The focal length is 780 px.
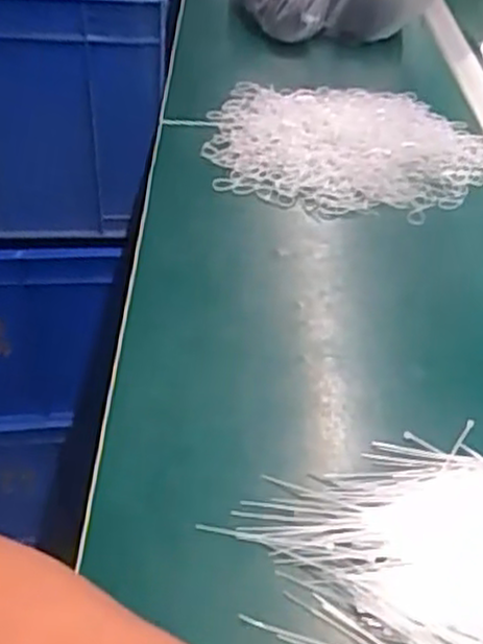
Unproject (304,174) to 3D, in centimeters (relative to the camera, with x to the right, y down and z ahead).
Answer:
(6.0, -13.8, 74.5)

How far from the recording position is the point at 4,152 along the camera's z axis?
0.895 m

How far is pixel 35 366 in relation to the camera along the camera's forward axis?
1.053 meters

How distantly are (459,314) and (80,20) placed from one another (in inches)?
18.99

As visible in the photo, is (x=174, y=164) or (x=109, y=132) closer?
(x=174, y=164)

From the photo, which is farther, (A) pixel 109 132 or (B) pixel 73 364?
(B) pixel 73 364

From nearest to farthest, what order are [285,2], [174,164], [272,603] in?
[272,603] < [174,164] < [285,2]

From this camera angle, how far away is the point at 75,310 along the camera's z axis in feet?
3.286

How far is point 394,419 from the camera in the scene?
1.652 feet

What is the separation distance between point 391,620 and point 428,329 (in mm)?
255

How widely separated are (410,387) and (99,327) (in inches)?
22.66

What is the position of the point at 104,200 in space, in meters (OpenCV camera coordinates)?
(-0.159, -0.141, 0.939)

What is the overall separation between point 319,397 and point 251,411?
47mm

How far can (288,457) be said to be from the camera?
0.472m

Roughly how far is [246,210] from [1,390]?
0.519 m

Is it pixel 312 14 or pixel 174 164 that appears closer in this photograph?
pixel 174 164

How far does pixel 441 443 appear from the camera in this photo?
0.482 m

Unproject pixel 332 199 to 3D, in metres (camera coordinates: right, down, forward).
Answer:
(0.084, -0.112, 0.722)

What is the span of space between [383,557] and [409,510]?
1.40 inches

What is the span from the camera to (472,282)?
627 millimetres

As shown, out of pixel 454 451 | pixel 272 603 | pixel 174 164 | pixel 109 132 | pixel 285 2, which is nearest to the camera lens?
pixel 272 603

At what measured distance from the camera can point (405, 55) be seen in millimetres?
1067

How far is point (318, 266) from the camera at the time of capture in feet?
2.091
